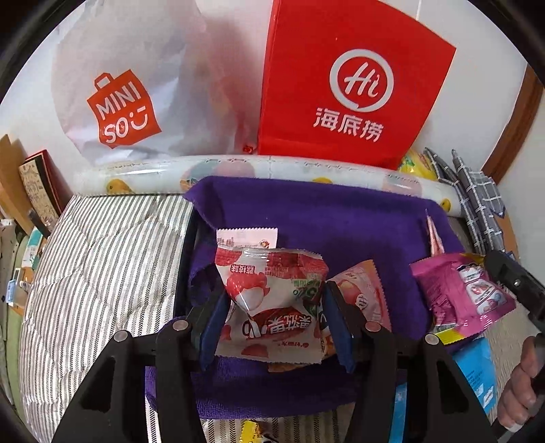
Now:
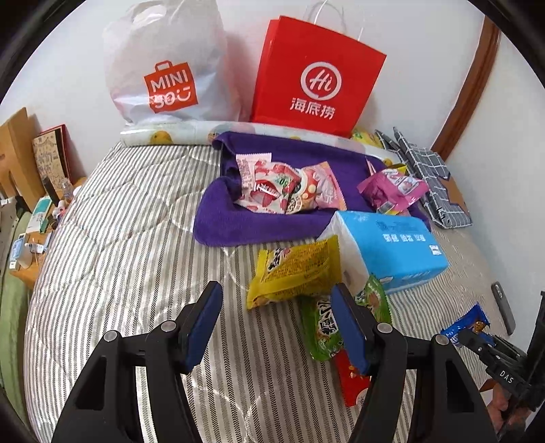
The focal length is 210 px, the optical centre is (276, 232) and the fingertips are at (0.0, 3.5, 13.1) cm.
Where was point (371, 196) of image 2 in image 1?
[431, 299]
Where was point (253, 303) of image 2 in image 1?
out of view
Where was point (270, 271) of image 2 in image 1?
out of view
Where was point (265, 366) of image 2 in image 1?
out of view
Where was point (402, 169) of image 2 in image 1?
[485, 269]
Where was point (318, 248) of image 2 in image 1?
out of view
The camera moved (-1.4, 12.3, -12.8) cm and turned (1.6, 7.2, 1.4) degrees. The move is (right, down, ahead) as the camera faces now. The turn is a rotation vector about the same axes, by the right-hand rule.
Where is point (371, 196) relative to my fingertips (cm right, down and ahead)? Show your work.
Same point in image 1: (431, 299)
Lens distortion: too large to triangulate
Estimated depth ≈ 29.7 cm
Right of the camera ≈ 14.5 cm
Down from the camera ≈ -5.4 cm
From the fingertips = (right, down, depth) − fingertips = (14.5, -5.4, 29.7) − (0.0, 3.5, 13.1) = (14.5, -8.9, 16.6) cm
Is that point where the fingertips would close? no
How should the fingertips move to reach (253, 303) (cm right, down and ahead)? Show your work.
Same point in image 1: out of view, so can't triangulate
Estimated depth ≈ 17.3 cm
Right of the camera ≈ -2.0 cm
Down from the camera ≈ 6.1 cm
From the fingertips = (right, down, depth) − fingertips = (-2.0, 6.1, 17.3) − (0.0, 3.5, 13.1) = (-2.0, 2.6, 4.2) cm
Is that point where the fingertips would close? no
